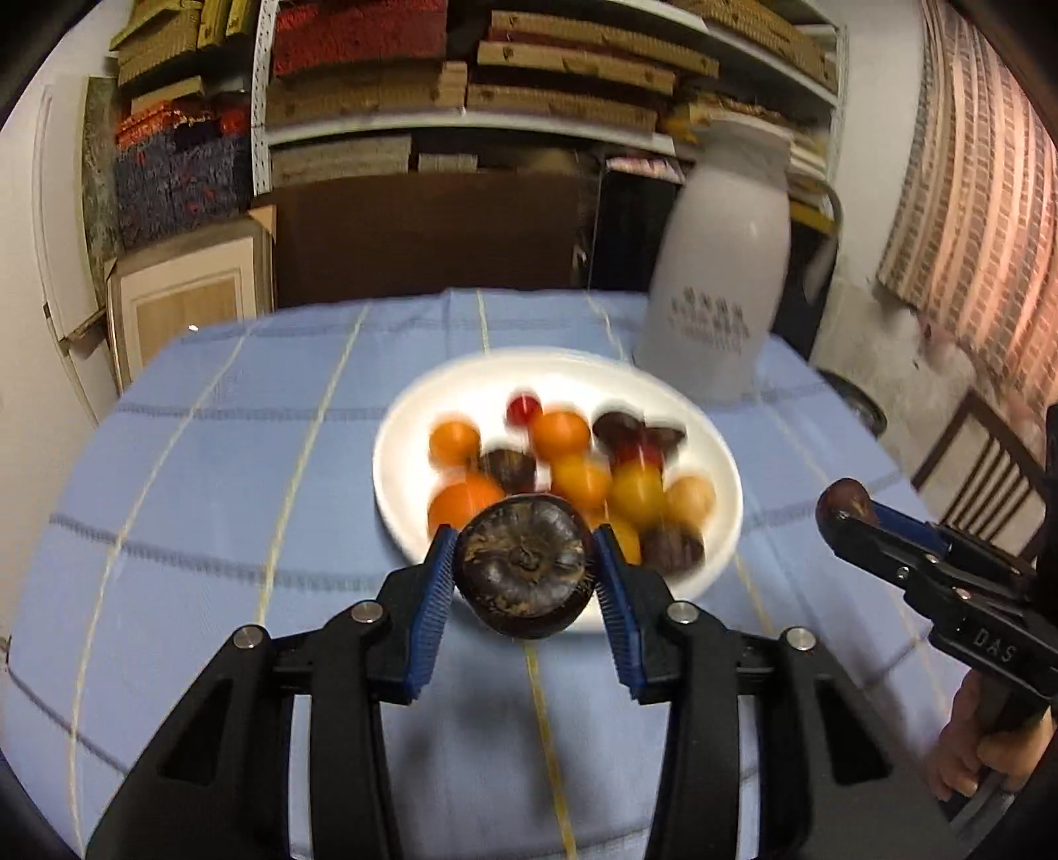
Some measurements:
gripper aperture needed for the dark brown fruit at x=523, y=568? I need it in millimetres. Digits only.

39

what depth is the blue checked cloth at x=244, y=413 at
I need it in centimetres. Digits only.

32.4

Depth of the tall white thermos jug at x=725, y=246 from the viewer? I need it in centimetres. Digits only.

30.7

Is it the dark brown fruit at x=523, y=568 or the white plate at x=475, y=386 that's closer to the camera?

dark brown fruit

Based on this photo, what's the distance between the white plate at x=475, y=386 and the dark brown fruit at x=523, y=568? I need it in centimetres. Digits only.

25.5

